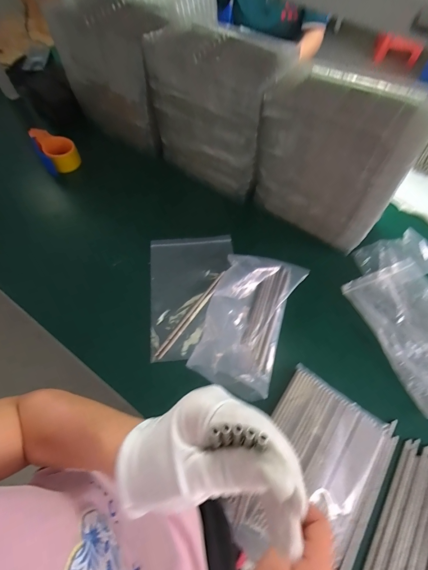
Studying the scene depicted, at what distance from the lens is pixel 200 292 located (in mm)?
622

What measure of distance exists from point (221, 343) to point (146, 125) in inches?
22.27

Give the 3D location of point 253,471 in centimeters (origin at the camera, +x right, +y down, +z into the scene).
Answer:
(1.9, 9.2, 13.5)

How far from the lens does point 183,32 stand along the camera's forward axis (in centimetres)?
53.4

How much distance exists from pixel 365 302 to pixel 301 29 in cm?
101.4

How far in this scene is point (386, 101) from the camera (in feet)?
1.55

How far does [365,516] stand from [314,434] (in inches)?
5.31

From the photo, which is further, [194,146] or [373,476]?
[194,146]

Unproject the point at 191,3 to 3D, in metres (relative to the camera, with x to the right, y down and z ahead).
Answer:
(-0.050, -0.631, 0.617)

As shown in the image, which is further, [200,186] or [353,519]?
[200,186]

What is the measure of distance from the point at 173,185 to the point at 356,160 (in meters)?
0.52

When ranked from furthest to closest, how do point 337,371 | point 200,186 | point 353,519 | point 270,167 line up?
point 200,186, point 337,371, point 270,167, point 353,519

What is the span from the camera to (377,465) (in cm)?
47.4

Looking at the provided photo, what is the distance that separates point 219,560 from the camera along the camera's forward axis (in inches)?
14.64

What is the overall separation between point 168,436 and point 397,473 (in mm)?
519

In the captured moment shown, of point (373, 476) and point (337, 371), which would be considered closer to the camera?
point (373, 476)

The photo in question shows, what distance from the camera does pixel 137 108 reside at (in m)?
0.65

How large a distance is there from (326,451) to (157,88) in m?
0.77

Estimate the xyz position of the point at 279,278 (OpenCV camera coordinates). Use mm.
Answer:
(151, -15, 630)

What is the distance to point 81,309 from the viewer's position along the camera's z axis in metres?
1.19

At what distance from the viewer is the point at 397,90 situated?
483mm

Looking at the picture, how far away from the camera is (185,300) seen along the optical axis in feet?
2.01

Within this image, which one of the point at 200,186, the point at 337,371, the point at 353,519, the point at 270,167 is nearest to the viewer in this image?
the point at 353,519
